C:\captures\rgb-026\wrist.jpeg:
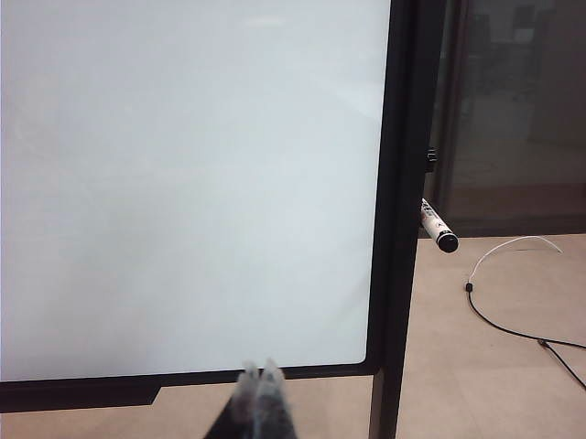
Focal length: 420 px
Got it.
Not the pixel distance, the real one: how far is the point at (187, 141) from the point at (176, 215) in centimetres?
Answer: 7
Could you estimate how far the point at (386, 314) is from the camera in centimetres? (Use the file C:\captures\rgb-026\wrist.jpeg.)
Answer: 42
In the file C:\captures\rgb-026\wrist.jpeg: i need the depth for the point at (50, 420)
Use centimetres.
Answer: 122
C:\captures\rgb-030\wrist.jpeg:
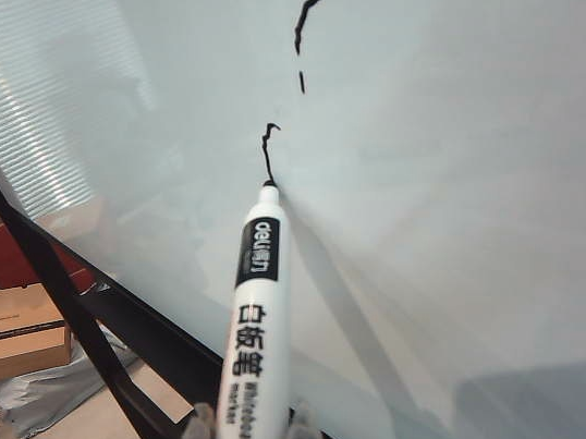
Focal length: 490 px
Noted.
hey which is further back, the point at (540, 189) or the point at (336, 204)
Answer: point at (336, 204)
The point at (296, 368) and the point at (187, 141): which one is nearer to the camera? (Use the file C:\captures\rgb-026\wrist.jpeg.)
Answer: point at (187, 141)
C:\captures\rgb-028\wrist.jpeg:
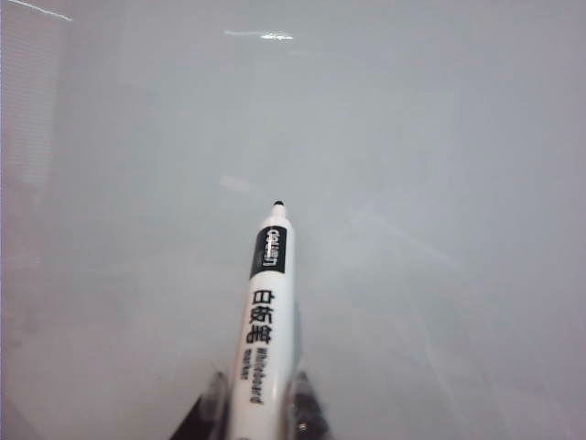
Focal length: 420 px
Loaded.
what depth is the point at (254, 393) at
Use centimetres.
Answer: 9
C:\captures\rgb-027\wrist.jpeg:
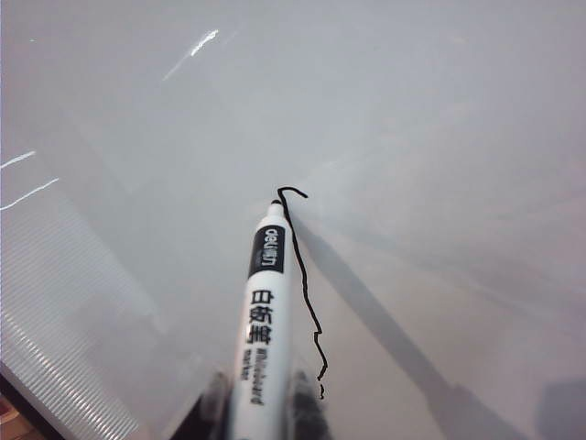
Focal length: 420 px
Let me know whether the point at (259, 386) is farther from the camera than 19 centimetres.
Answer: nope
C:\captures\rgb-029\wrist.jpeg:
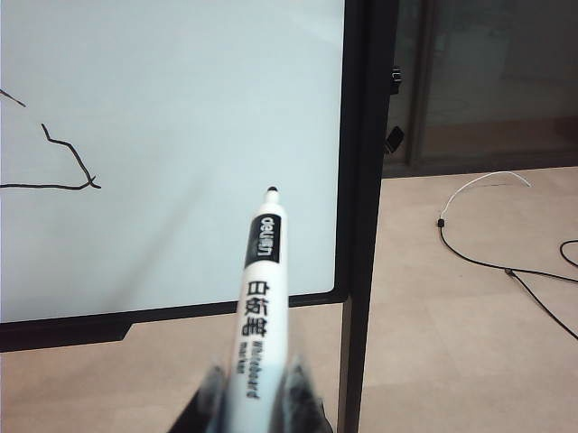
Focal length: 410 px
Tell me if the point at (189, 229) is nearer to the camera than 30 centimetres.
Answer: nope
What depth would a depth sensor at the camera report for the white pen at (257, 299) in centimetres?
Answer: 11
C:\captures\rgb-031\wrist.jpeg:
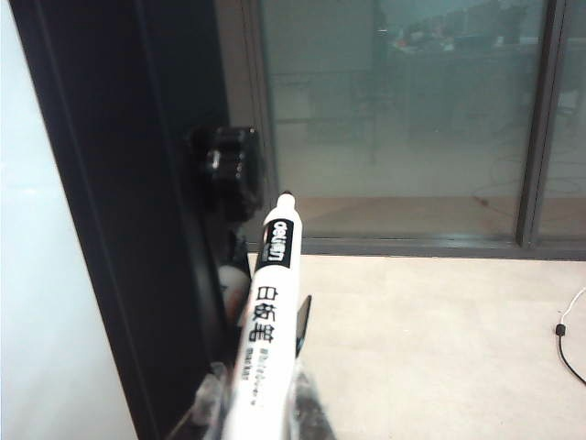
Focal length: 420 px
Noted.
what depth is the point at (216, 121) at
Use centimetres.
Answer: 10
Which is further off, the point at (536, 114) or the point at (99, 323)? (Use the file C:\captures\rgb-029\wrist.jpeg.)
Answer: point at (536, 114)
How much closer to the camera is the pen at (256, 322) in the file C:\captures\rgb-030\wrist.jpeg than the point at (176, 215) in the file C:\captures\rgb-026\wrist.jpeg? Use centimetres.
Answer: 27
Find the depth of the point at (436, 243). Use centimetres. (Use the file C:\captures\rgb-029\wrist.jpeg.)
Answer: 177
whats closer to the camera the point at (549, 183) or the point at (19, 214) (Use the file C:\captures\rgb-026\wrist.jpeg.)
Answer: point at (19, 214)
